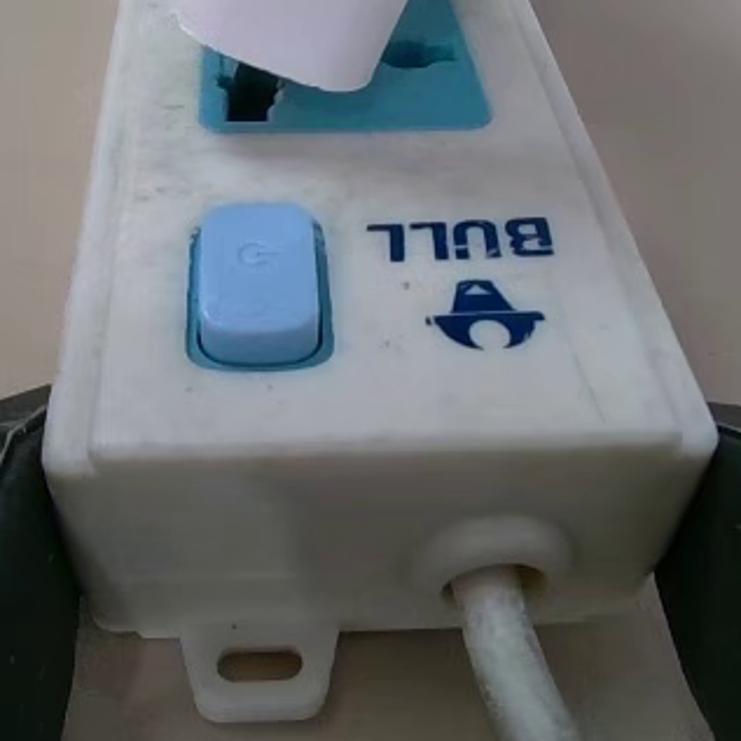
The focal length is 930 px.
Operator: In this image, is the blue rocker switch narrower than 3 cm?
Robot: Yes
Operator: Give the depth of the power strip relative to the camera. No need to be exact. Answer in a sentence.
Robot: In this image, the depth of the power strip is roughly 8 cm.
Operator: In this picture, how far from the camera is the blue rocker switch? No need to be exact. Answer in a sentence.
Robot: The blue rocker switch appears at a camera distance of 8 cm.
